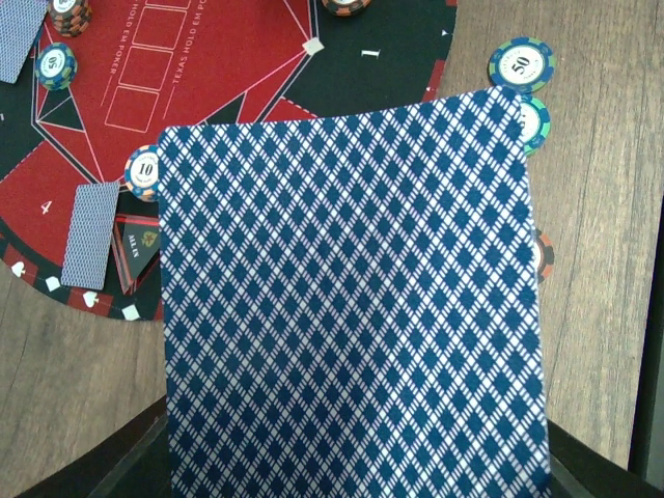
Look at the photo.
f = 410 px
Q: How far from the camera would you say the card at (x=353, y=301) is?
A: Looks like 6.4 centimeters.
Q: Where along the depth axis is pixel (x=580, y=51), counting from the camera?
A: I'd say 25.8 centimeters.
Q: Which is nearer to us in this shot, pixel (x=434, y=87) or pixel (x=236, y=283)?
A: It looks like pixel (x=236, y=283) is nearer.
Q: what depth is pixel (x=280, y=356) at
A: Estimated at 6.6 centimeters.
